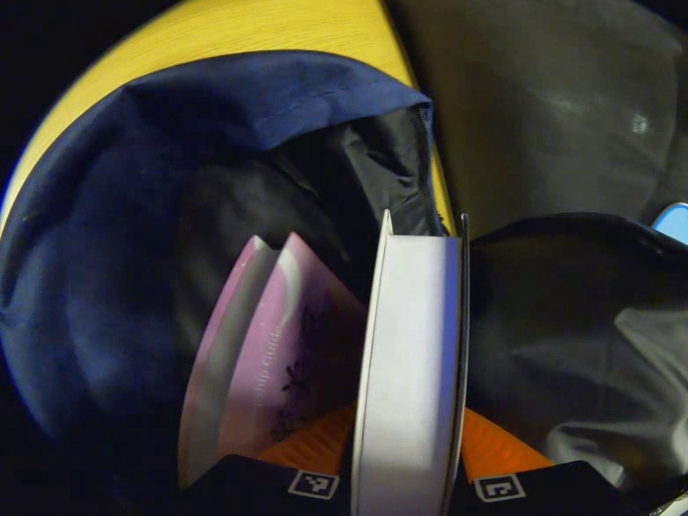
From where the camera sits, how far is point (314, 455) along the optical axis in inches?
3.11

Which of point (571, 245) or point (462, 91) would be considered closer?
point (571, 245)

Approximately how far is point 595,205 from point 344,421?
1.283 ft

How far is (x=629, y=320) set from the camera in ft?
0.273

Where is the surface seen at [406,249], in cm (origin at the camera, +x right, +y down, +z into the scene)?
(2.8, -0.5, 12.6)

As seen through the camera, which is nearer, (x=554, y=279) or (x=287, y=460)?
(x=287, y=460)

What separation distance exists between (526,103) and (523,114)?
0.057 ft

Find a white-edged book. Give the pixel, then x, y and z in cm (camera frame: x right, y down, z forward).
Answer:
(409, 386), at (2.3, 5.6, 9.5)

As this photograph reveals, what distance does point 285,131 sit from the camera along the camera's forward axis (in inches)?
3.76

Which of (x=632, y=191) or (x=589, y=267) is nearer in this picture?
(x=589, y=267)

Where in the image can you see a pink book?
[277, 350]

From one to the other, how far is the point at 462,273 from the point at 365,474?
0.341 ft

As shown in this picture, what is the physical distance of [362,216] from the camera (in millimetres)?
153

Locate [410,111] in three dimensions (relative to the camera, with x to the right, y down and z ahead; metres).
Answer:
(0.027, -0.082, 0.118)

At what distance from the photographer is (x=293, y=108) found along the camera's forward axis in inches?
3.50

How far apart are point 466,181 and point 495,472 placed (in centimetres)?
39.7

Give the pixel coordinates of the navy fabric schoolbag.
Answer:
[109, 254]

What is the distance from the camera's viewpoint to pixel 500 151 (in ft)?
0.929

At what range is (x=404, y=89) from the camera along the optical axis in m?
0.096

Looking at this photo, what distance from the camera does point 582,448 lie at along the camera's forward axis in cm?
7.0
